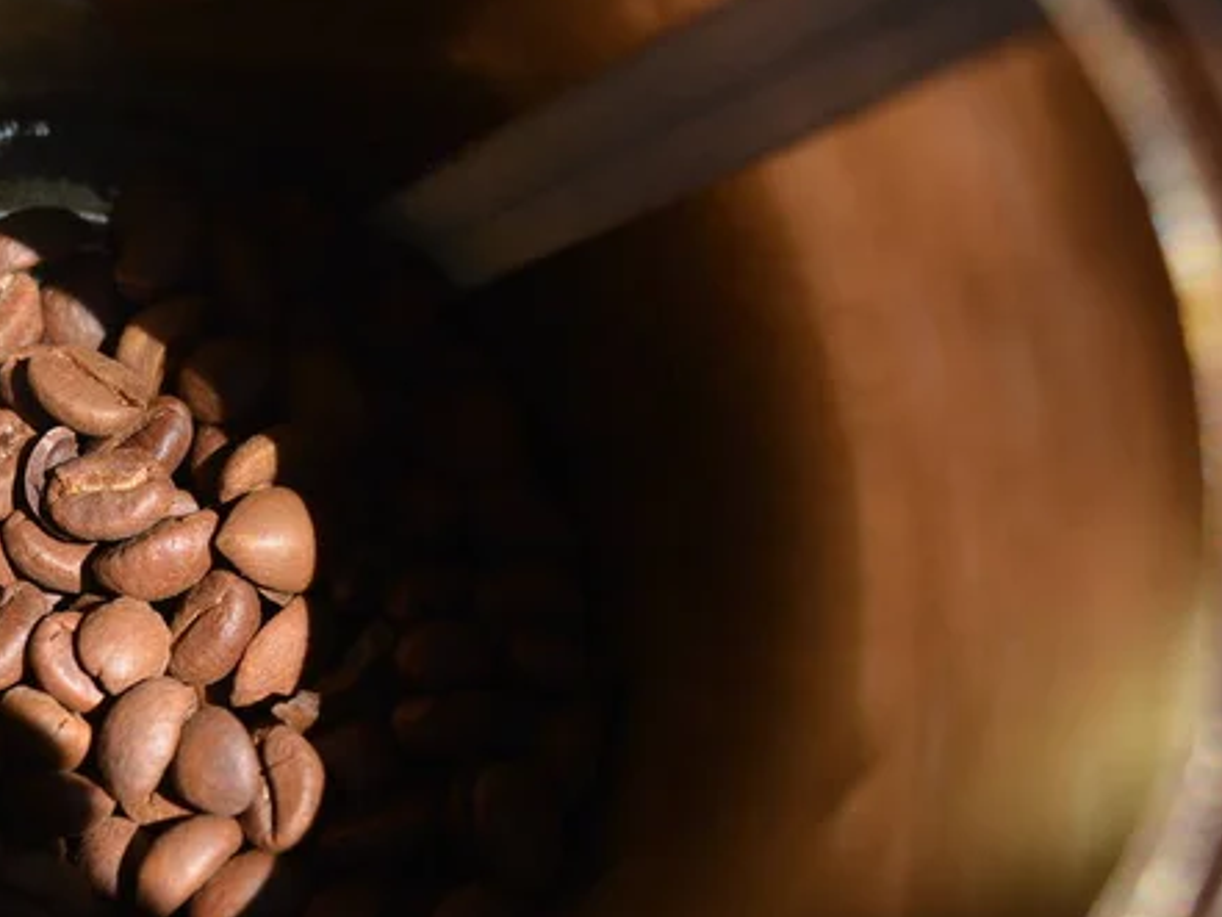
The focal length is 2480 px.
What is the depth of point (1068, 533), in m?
0.157
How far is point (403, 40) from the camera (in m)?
0.203
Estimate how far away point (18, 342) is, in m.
0.210
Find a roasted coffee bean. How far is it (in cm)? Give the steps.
Position in the image: (142, 741)
Edge pixels: (117, 802), (167, 680)
Size in the image = √((167 - 117)² + (802 - 680)²) = 132 px
Real size ≈ 1.0 cm
Distance from the camera = focal length · real size / size in the image = 2480 · 1.0 / 132 = 18.8 cm
